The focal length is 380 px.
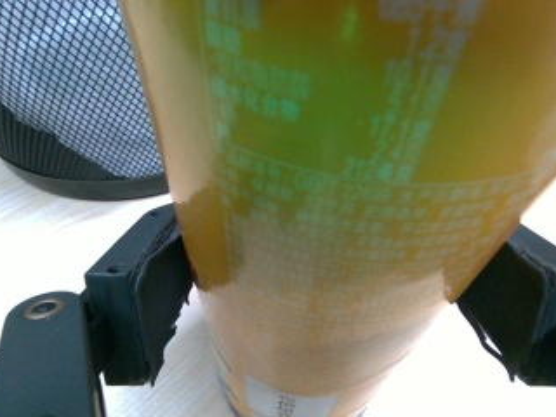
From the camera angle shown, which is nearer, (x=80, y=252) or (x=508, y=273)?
(x=508, y=273)

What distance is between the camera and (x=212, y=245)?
62mm

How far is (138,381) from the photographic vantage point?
0.073 meters

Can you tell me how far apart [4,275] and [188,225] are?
0.596 feet

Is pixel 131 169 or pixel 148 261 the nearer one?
pixel 148 261

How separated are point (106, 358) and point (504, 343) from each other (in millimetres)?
80

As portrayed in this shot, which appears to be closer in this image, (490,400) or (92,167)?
(490,400)

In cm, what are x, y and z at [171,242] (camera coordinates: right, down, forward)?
(-2.3, 0.7, 8.2)

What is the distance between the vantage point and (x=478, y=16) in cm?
3.0

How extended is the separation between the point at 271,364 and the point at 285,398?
0.017 m

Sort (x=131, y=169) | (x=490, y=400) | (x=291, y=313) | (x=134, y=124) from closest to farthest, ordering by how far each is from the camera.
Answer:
(x=291, y=313), (x=490, y=400), (x=134, y=124), (x=131, y=169)

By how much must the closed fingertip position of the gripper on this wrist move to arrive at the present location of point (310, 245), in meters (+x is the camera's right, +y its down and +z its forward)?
(-0.009, -0.003, -0.063)

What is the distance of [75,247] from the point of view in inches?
8.10

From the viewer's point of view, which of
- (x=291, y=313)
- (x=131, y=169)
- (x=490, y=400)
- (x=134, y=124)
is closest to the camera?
(x=291, y=313)

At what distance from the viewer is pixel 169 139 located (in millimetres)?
52

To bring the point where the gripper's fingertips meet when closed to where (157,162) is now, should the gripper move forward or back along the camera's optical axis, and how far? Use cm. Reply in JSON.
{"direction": "forward", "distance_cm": 10.1}

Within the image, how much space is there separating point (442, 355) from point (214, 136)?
0.172m

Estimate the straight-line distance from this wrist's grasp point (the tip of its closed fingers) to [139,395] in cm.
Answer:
11.1

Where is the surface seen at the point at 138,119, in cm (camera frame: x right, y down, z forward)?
(-7.1, -4.5, 19.3)

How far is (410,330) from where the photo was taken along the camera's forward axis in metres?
0.071

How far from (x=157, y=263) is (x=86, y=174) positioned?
166 mm

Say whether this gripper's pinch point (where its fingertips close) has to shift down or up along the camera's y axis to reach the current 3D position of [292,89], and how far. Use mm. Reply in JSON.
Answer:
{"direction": "up", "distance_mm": 19}

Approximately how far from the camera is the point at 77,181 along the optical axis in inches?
8.49

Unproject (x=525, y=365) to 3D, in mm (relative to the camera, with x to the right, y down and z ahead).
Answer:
(48, 31, 72)

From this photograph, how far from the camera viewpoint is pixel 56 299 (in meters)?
0.066

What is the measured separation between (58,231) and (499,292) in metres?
0.216

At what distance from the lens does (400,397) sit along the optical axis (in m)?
0.161
